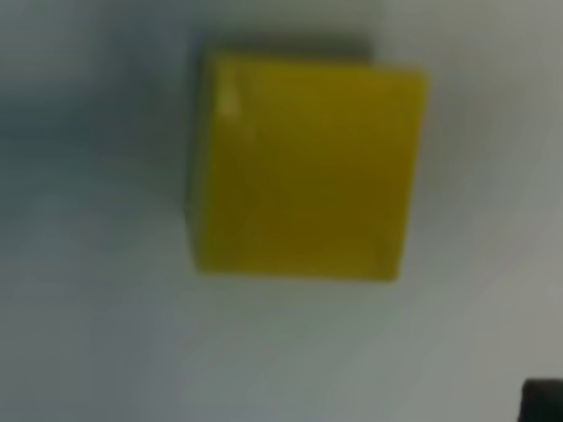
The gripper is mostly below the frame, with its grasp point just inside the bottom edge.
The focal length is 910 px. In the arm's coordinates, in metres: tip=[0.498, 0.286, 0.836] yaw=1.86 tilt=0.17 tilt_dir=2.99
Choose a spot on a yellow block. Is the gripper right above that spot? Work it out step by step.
Yellow block: at (307, 168)
Going straight down, the gripper lands at: (176, 220)
Offset right in the image ~ 0.022 m
Offset up in the image ~ 0.023 m
Image right, in the arm's axes = (cos(yaw), sin(yaw)) = (cos(1.86), sin(1.86)) = (-0.285, 0.958)
Image up, in the arm's axes = (-sin(yaw), cos(yaw)) = (-0.958, -0.285)
Move = offset right * image right + offset up * image up = 0.022 * (-0.285, 0.958) + 0.023 * (-0.958, -0.285) = (-0.028, 0.015) m
New position = tip + move = (0.498, 0.286) + (-0.028, 0.015) = (0.470, 0.301) m
Length of the move = sqrt((-0.028)**2 + 0.015**2) = 0.032 m
Lined up (within 0.02 m)? 0.032 >= 0.02, so no
